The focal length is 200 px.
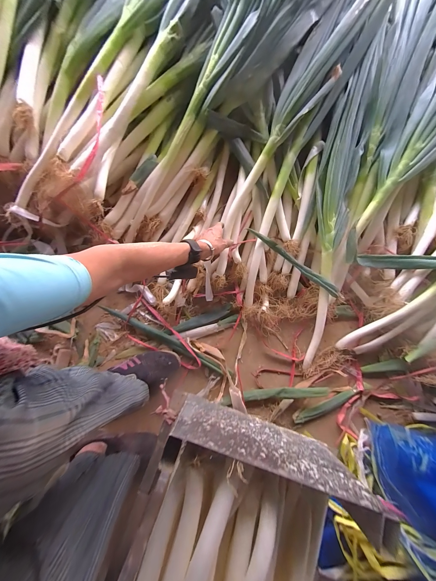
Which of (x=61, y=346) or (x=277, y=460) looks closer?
(x=277, y=460)

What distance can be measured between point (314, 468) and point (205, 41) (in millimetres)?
935

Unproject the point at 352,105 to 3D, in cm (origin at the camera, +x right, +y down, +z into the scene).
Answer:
(33.7, -46.2, 50.2)

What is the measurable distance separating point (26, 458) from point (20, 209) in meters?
0.57

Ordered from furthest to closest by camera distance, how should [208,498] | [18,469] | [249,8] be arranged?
[249,8] > [208,498] > [18,469]

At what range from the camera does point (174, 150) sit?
1.781 ft

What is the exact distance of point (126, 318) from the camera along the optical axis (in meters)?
0.60

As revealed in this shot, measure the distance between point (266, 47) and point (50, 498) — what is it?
3.299ft

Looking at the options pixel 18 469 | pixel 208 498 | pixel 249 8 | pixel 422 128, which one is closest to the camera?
pixel 18 469

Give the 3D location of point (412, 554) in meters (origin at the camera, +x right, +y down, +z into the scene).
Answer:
(0.394, 0.535, 0.407)

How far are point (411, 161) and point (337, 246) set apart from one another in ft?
0.86

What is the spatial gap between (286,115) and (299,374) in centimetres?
69.3

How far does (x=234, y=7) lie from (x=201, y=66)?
0.13 m

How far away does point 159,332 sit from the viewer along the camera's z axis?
60.6 centimetres

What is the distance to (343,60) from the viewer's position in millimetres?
485

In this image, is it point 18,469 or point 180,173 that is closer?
point 18,469

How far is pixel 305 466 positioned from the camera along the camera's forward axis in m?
0.28

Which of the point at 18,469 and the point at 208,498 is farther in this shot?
the point at 208,498

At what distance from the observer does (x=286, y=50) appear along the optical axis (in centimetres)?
48.8

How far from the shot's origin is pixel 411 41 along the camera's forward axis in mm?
528

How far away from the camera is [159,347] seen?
609mm

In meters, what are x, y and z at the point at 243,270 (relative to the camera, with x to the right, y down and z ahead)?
(0.074, -0.058, 0.590)

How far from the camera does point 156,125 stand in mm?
555
